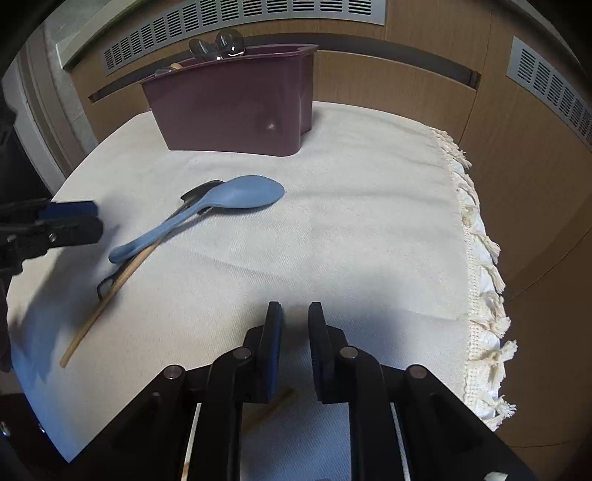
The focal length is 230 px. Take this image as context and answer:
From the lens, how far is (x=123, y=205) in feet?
0.626

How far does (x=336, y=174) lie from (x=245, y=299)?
0.132m

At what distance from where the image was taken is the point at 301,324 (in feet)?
0.410

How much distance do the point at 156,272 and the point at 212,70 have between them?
17.6 cm

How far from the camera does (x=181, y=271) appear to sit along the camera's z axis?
0.146m

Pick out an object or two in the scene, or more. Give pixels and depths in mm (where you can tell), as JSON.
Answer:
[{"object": "thin wooden stick", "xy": [272, 405]}, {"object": "long stick", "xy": [110, 292], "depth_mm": 135}]

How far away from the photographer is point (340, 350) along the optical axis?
3.11 inches

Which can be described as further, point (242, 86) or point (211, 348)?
point (242, 86)

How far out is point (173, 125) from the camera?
0.681 ft

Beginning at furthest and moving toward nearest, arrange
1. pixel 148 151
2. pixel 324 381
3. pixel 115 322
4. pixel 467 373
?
1. pixel 148 151
2. pixel 115 322
3. pixel 467 373
4. pixel 324 381

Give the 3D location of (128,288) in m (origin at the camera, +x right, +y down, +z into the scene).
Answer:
(-0.127, 0.029, 0.139)

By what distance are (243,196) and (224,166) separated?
0.075 m

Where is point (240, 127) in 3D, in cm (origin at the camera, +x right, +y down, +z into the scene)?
(-5.2, -12.0, 19.4)

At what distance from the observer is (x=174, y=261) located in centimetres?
15.1

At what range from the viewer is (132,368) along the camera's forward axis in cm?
10.8

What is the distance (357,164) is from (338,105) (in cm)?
16.2

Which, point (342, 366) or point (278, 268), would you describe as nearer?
point (342, 366)

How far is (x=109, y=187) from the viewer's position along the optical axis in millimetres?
215
